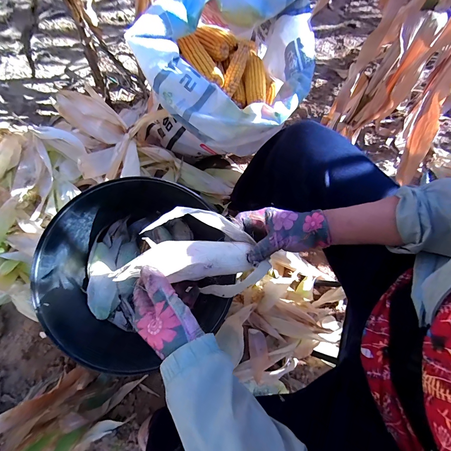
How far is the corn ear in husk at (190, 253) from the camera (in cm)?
35.1
